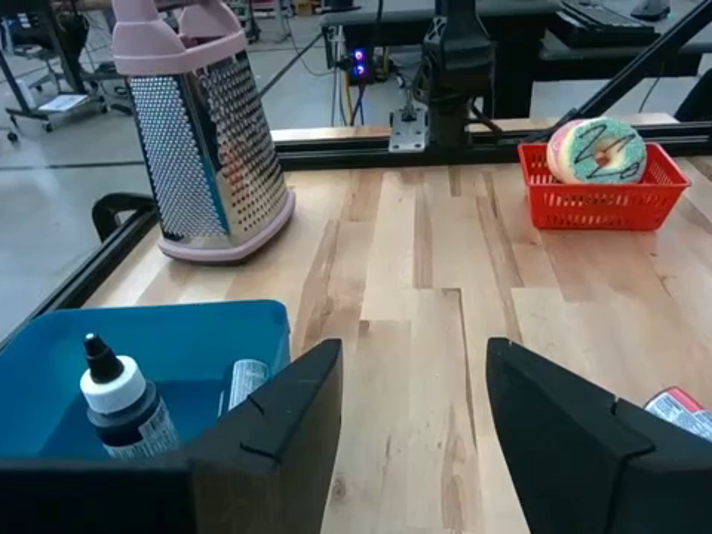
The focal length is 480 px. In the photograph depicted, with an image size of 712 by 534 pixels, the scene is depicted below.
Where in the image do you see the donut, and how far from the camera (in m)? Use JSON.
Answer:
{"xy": [597, 152], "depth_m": 0.468}

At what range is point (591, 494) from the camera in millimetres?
64

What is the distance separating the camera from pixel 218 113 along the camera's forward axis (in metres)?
0.438

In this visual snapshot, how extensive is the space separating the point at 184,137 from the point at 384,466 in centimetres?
32.3

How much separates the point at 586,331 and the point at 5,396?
0.415 m

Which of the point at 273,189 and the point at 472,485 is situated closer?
the point at 472,485

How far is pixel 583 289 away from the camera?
415 millimetres

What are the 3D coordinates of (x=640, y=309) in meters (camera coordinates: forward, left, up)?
(0.388, -0.236, -0.035)

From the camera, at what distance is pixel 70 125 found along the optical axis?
159.17 inches

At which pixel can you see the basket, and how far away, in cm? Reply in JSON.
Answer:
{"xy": [604, 200], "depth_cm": 46.3}

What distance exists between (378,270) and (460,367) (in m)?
0.145

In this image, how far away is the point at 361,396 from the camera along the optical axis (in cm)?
34.3

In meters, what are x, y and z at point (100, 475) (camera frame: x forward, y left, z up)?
(0.035, 0.019, -0.015)

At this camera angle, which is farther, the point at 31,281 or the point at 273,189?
the point at 31,281

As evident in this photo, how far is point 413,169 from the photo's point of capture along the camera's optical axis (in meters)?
0.657

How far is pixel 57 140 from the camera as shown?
3799mm

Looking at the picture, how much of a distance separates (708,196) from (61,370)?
2.163 feet

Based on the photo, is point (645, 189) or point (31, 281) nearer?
point (645, 189)

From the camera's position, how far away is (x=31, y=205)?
112.15 inches
